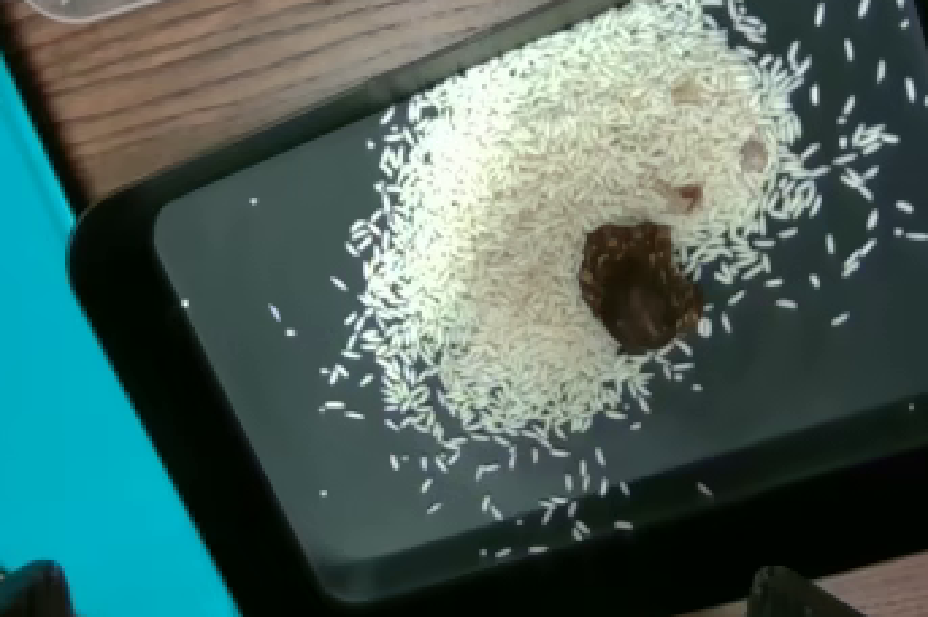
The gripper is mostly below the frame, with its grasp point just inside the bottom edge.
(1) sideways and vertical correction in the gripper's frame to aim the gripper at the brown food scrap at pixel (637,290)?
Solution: 7.4 cm right, 4.6 cm down.
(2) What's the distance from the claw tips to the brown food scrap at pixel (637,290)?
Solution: Around 20.4 cm.
